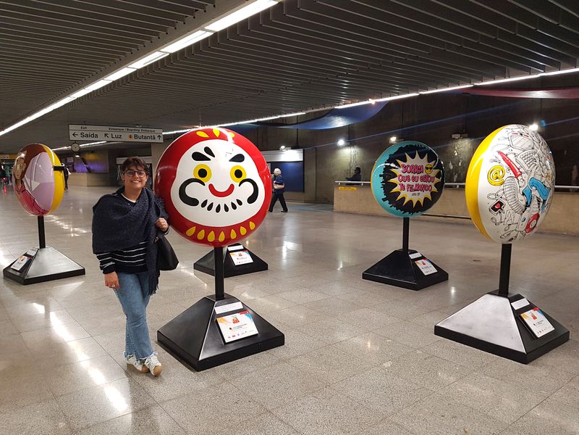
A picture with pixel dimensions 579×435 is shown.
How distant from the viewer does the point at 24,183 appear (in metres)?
5.55

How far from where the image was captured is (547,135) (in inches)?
440

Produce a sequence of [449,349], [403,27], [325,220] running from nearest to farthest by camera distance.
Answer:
[449,349] < [403,27] < [325,220]

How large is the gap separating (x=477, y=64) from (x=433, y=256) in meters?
3.27

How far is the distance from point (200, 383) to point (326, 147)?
1549 centimetres

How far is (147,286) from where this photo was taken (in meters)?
3.07

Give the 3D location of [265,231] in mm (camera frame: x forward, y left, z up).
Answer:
(10148, 548, -329)

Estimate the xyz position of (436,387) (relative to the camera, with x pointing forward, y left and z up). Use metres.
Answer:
(2.96, -0.99, -1.15)

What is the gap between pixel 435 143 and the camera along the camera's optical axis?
13766 mm

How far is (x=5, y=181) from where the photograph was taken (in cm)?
3916

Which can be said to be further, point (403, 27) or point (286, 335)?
point (403, 27)

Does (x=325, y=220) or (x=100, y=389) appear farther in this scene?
(x=325, y=220)

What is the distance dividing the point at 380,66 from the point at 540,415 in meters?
6.05

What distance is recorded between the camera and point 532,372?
10.4 ft

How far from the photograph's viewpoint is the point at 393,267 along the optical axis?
5547 mm

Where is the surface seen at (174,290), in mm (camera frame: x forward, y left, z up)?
(5312, 1409, -888)

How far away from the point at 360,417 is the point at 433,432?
41 cm

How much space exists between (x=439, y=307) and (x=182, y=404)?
2.94 m

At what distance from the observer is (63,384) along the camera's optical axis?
304 centimetres

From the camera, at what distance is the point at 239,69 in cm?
756

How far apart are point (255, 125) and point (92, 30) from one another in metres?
9.80

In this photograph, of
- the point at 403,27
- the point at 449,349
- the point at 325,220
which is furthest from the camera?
the point at 325,220

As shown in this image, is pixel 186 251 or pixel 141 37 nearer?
pixel 141 37
